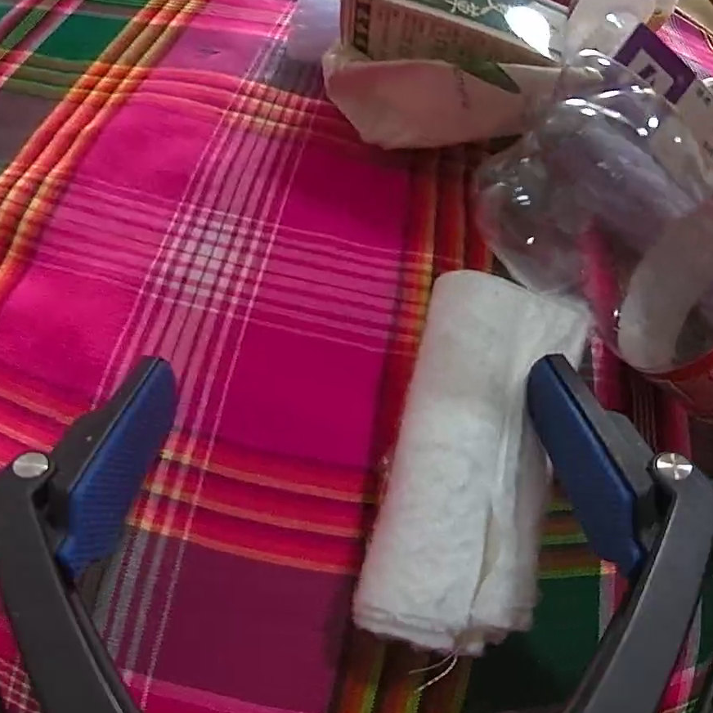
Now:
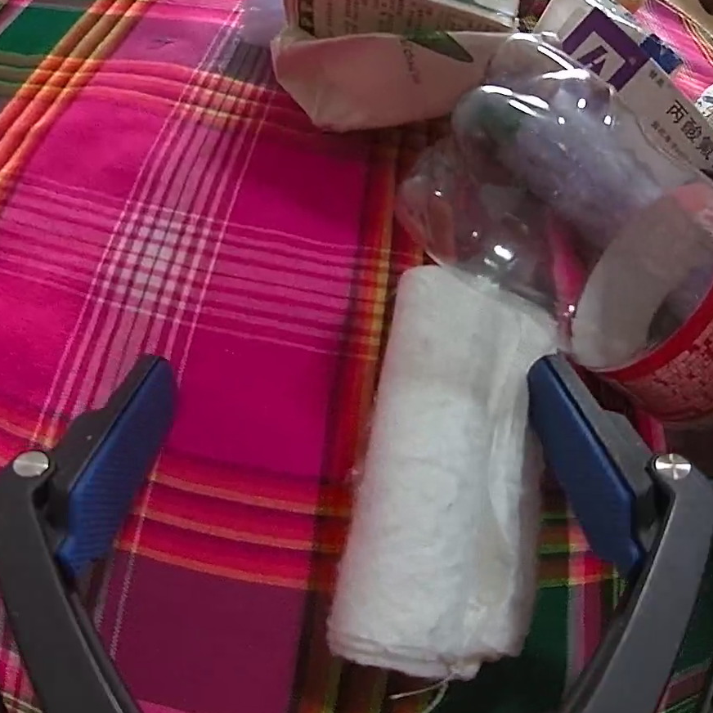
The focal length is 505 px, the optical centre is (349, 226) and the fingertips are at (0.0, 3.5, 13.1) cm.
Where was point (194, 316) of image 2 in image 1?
[246, 310]
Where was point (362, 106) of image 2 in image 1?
[413, 126]
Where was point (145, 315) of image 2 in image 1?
[199, 309]
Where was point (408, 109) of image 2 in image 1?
[457, 132]
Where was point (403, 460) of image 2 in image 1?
[421, 444]
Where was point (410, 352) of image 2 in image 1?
[434, 347]
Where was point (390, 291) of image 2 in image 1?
[430, 293]
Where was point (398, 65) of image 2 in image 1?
[450, 91]
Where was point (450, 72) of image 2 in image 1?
[498, 100]
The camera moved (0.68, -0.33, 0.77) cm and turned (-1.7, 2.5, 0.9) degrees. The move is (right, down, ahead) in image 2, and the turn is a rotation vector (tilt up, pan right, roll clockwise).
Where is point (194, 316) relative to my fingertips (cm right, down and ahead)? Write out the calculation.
In image 1: (246, 310)
Lens distortion: too large to triangulate
Depth by eye ≈ 12.4 cm
Right of the camera ≈ -4.0 cm
Down from the camera ≈ 2.3 cm
From the fingertips = (right, down, depth) - fingertips = (-4.0, 2.3, 12.4) - (0.0, 3.5, 13.1) = (-4.0, -1.2, -0.7) cm
If I closed now, would that point be between the fingertips? maybe
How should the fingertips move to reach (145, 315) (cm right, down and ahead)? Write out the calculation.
In image 1: (199, 309)
Lens distortion: too large to triangulate
Depth by eye ≈ 12.1 cm
Right of the camera ≈ -5.2 cm
Down from the camera ≈ 2.3 cm
From the fingertips = (right, down, depth) - fingertips = (-5.2, 2.3, 12.1) - (0.0, 3.5, 13.1) = (-5.2, -1.2, -1.0) cm
If I closed now, would that point be between the fingertips? no
